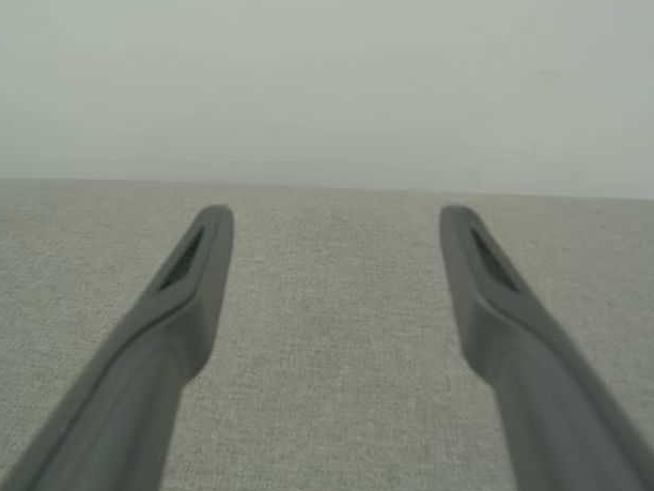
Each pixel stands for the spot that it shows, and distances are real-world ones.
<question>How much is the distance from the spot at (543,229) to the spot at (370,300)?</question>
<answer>17.2 cm</answer>
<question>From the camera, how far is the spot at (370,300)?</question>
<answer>34.1 cm</answer>
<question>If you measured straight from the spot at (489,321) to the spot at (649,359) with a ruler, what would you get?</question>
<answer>27.8 cm</answer>
